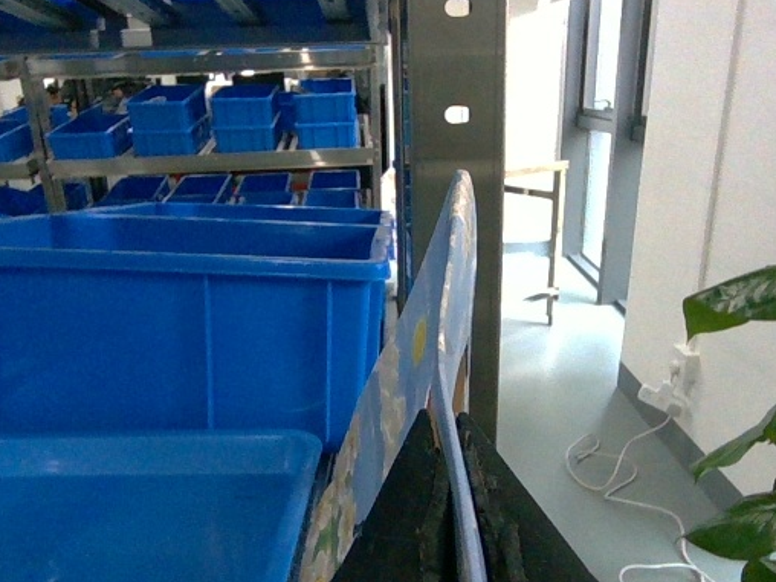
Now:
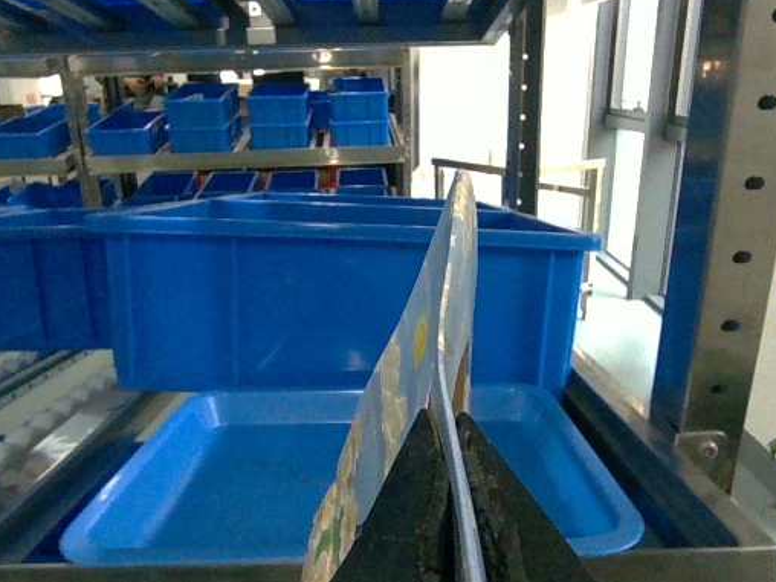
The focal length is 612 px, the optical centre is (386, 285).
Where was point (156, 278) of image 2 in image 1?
out of view
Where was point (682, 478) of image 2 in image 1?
hidden
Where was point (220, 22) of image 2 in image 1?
[94, 25]
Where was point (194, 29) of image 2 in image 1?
[67, 34]
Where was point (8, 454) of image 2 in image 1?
out of view
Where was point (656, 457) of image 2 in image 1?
hidden
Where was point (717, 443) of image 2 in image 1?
hidden
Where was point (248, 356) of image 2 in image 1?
out of view
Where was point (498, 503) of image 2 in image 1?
on the gripper
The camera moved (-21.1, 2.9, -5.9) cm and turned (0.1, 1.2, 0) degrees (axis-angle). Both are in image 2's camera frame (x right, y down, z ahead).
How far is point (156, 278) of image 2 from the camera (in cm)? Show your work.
Match in image 1: out of view, so can't triangulate
Estimated depth ≈ 54.2 cm
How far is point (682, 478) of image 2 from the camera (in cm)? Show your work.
Match in image 1: hidden, so can't triangulate
Estimated depth ≈ 41.0 cm
